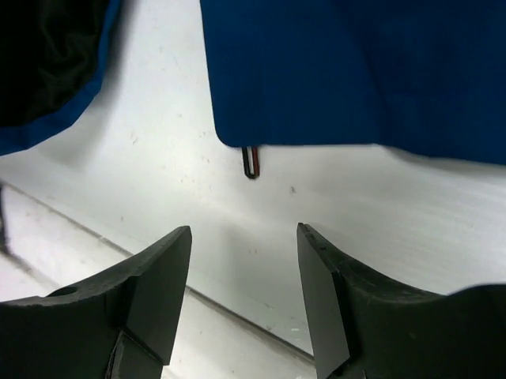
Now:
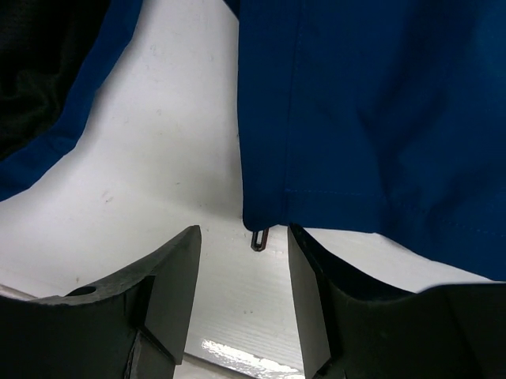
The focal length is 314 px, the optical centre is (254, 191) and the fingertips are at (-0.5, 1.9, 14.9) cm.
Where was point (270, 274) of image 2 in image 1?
[268, 204]
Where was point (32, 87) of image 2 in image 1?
[76, 47]
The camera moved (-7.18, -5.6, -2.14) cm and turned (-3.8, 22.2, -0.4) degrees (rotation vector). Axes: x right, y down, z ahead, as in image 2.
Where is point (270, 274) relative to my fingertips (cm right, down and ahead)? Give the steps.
Match in image 1: (268, 204)
Lens distortion: small
Corrected for the turn = (268, 204) rotated by (3.8, -22.2, 0.4) degrees = (142, 183)
Shift in x = 142 - 270 = -128 px
Pixels from centre = 142 - 254 = -112 px
Depth = (focal length · move right - pixels from centre · move ahead) / shift = (314 · (-7.18) - (-112) · (-2.14)) / (-128) = (-2254.52 - 239.68) / (-128) = -2494.2 / (-128) = 19.5 cm
Right of the camera = (x - centre x) · depth / focal length = (270 - 254) · 19.5 / 314 = 1.0 cm
Down from the camera = (y - centre y) · depth / focal length = (274 - 191) · 19.5 / 314 = 5.2 cm
From the fingertips = (right, down, depth) - fingertips = (1.0, 5.2, 19.5) - (-0.5, 1.9, 14.9) = (1.5, 3.3, 4.6) cm
Between the fingers? no
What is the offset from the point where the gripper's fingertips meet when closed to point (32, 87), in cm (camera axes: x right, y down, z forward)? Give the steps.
Match in image 1: (76, 47)
Lens distortion: small
Corrected for the turn = (76, 47) rotated by (3.8, -22.2, 0.4) degrees = (-158, -49)
Shift in x = -158 - 32 = -190 px
Pixels from centre = -158 - 254 = -412 px
Depth = (focal length · move right - pixels from centre · move ahead) / shift = (314 · (-7.18) - (-412) · (-2.14)) / (-190) = (-2254.52 - 881.68) / (-190) = -3136.2 / (-190) = 16.5 cm
Right of the camera ≈ -11.9 cm
Down from the camera ≈ -5.6 cm
From the fingertips = (right, down, depth) - fingertips = (-11.9, -5.6, 16.5) - (-0.5, 1.9, 14.9) = (-11.4, -7.5, 1.6) cm
Between the fingers? no
